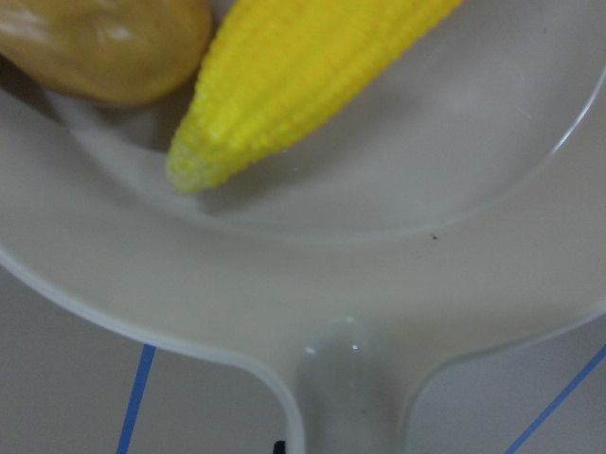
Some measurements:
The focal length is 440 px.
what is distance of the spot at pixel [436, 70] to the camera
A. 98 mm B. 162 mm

B

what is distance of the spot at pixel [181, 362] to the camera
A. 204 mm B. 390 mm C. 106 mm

B

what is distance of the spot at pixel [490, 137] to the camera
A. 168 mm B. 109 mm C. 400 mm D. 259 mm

A

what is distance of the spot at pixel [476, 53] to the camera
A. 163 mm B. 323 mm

A

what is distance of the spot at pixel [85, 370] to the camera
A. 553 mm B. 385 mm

B

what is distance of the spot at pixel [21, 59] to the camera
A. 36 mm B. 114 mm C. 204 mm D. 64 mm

B

